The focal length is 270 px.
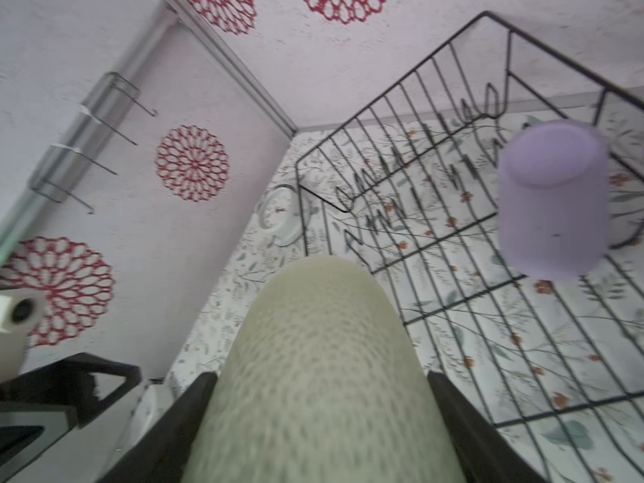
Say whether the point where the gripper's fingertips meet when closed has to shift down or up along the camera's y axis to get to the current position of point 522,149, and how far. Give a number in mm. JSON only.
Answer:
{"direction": "up", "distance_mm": 113}

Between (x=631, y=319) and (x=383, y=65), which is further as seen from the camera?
(x=383, y=65)

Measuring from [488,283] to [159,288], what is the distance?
68.8cm

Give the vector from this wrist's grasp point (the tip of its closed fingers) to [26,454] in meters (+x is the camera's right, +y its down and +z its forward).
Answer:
(-0.217, 0.098, 0.107)

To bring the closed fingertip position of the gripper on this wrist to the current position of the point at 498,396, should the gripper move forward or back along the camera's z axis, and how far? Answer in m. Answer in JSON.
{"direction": "forward", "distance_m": 0.178}

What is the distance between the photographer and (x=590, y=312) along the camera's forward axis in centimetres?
25.8

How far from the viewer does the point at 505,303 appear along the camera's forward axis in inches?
11.85

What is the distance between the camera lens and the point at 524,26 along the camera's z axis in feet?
1.10

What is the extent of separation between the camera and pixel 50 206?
0.50 m

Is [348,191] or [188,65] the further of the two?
[188,65]

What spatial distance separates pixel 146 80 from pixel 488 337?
739 millimetres

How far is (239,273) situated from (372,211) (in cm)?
35.1

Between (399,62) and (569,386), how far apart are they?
0.47 meters

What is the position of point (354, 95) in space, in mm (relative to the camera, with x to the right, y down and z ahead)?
(71, -294, 573)

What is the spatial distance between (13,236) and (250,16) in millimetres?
568

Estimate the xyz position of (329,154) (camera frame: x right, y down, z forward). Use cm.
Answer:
(1.6, -18.9, 61.9)

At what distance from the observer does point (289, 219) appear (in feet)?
1.77

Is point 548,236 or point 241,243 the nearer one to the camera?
point 548,236

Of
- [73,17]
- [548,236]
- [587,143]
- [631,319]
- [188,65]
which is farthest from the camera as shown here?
[188,65]

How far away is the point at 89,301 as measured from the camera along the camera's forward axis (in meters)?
0.57

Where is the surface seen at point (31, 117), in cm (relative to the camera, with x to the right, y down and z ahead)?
(-50.5, -20.3, 46.5)

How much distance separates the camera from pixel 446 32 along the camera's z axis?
38.1 centimetres

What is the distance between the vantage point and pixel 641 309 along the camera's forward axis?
0.784 ft

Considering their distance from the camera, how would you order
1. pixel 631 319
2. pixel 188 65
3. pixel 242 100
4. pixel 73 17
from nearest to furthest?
pixel 631 319 < pixel 73 17 < pixel 188 65 < pixel 242 100

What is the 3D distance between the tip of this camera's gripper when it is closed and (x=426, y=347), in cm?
27.8

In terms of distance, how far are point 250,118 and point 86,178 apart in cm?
39.4

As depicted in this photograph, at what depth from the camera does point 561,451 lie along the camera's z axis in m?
0.23
